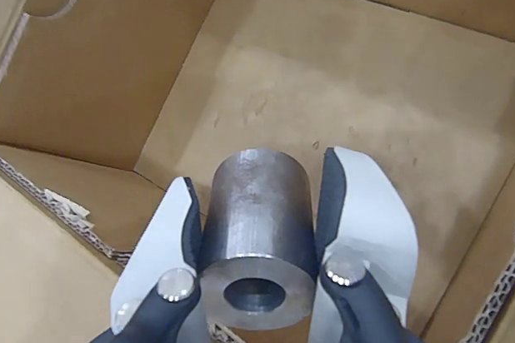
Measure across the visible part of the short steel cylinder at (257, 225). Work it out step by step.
Real size ≈ 5.4 cm
Opposite edges: (257, 148), (257, 330)
Size in the image = 330 − 148 = 182 px
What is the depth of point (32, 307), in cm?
19.3
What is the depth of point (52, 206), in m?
0.22
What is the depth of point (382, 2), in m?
0.31
